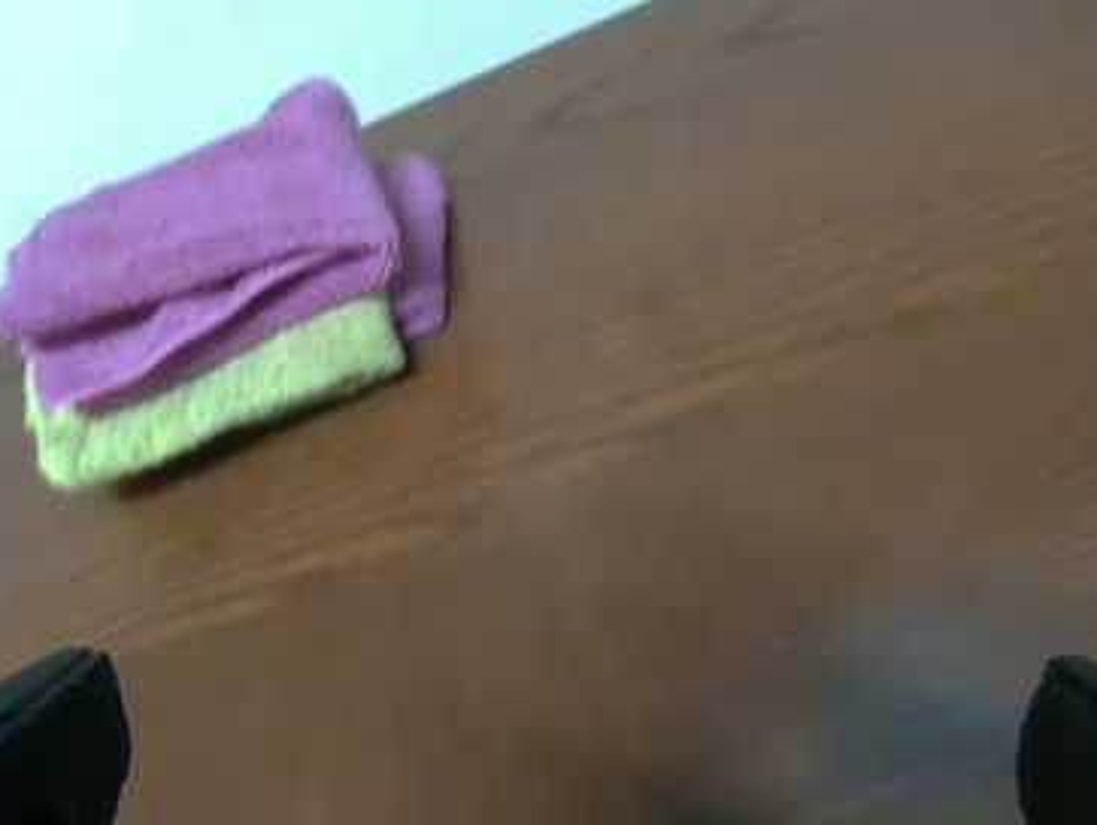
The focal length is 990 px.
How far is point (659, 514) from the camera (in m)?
0.30
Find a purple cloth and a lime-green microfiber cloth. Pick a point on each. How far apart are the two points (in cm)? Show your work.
Purple cloth: at (246, 235), depth ≈ 36.2 cm
Lime-green microfiber cloth: at (334, 353), depth ≈ 38.1 cm
Offset across the image ≈ 5.2 cm
Depth offset = 38.1 − 36.2 = 1.9 cm
Total distance = √(offset across the image² + depth offset²) = √(5.2² + 1.9²) = 5.5 cm
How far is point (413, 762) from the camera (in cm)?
27.0
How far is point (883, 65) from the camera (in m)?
0.45
